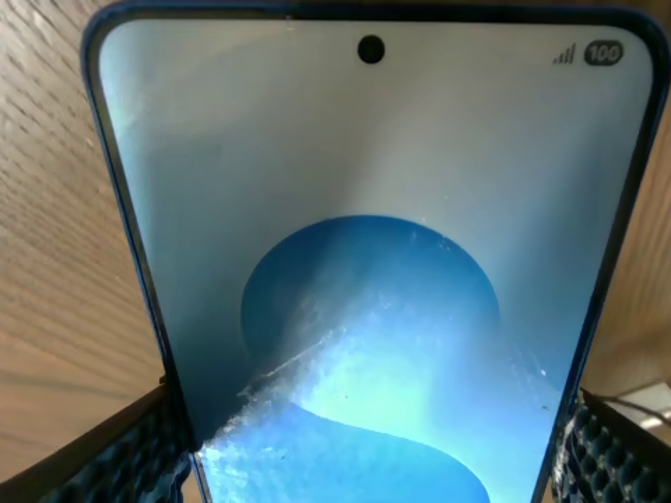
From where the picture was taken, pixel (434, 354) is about 7.8 cm away.
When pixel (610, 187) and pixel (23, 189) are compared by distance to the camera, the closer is pixel (610, 187).
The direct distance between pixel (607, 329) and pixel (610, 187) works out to 27.7 cm.
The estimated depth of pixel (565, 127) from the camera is 5.9 cm.
